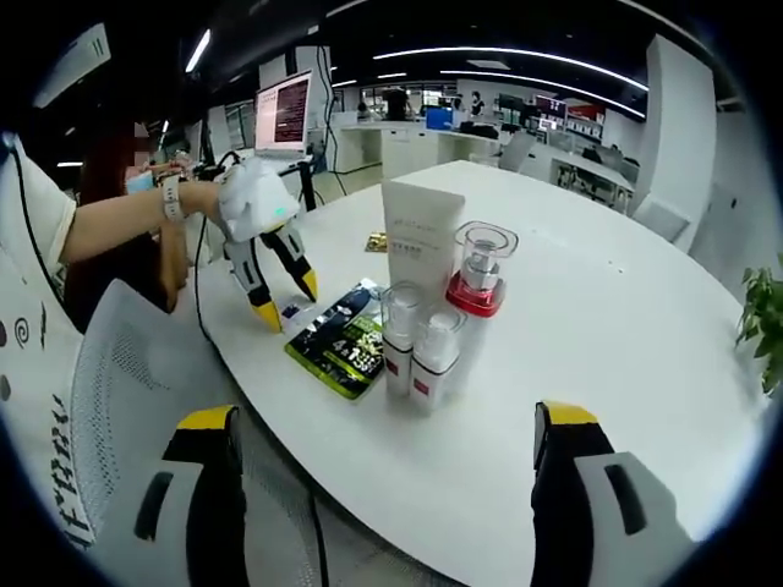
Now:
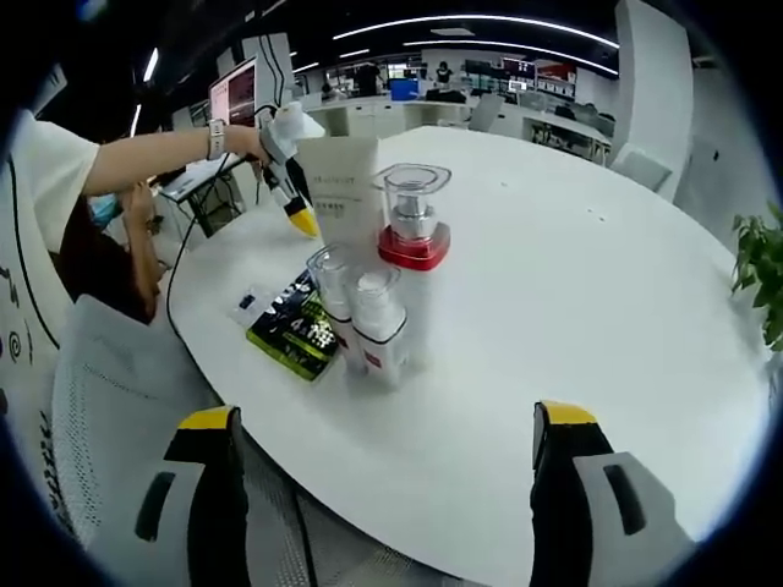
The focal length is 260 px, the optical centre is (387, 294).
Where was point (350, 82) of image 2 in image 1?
[385, 104]
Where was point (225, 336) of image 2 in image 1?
[262, 346]
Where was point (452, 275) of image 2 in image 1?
hidden
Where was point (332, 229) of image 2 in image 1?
[405, 268]
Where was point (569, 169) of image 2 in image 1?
[597, 219]
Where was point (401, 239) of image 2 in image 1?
[468, 287]
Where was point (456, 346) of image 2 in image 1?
[486, 381]
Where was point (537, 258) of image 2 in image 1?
[561, 306]
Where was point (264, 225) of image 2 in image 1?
[306, 242]
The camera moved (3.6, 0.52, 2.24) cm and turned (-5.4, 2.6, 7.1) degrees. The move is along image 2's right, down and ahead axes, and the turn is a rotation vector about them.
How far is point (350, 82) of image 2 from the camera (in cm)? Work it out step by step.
In image 1: (385, 104)
Lens distortion: too large to triangulate
Depth ~ 299.5 cm
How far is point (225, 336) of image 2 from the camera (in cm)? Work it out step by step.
In image 1: (262, 346)
Lens distortion: too large to triangulate
Depth ~ 27.3 cm
